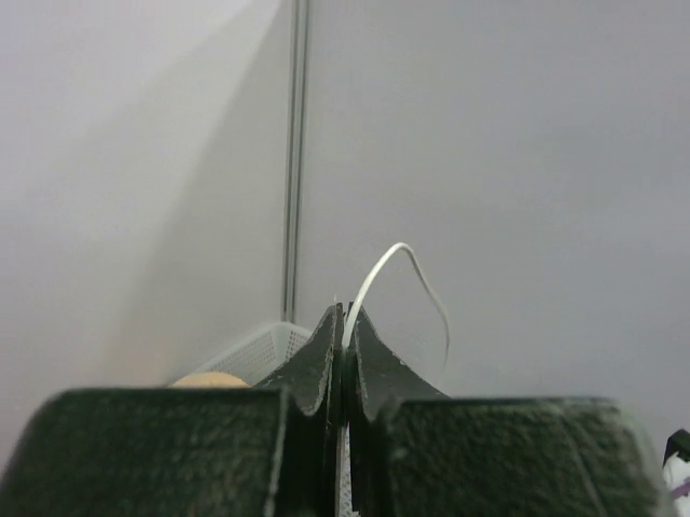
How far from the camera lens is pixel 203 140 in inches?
30.60

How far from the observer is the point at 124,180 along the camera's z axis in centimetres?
68.2

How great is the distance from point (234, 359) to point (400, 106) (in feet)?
2.211

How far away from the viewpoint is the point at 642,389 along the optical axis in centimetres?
67.2

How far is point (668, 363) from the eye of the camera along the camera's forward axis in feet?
2.101

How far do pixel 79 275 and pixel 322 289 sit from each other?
524 mm

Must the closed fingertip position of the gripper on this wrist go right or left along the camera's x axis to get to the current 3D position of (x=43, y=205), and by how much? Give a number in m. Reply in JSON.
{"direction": "left", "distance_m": 0.440}

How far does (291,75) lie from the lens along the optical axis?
0.899 metres

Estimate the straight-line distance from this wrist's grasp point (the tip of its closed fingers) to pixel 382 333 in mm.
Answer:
832

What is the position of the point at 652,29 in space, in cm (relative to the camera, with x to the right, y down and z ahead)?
(39.9, -30.5, 55.4)

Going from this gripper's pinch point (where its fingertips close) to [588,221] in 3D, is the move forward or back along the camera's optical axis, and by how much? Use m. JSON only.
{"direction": "forward", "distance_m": 0.506}

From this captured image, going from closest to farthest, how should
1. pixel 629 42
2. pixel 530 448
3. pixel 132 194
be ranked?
pixel 530 448 → pixel 629 42 → pixel 132 194

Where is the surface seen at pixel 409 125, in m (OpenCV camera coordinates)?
(0.109, -0.253, 0.792)

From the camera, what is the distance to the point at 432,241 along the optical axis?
82.6 cm

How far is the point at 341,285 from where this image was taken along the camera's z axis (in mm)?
1001

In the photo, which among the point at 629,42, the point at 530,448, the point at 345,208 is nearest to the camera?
the point at 530,448

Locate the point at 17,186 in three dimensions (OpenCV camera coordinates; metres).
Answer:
(-0.453, -0.099, 0.567)

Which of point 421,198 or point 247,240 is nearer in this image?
point 421,198

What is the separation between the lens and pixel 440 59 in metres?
0.726

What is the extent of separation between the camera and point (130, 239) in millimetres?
723

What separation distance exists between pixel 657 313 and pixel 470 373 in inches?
13.63

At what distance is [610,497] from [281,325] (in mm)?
1106

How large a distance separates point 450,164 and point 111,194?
0.575 meters

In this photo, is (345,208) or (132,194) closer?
(132,194)

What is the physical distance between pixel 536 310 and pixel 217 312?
656mm

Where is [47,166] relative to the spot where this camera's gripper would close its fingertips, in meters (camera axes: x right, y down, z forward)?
(-0.425, -0.150, 0.439)

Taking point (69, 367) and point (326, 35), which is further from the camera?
point (326, 35)
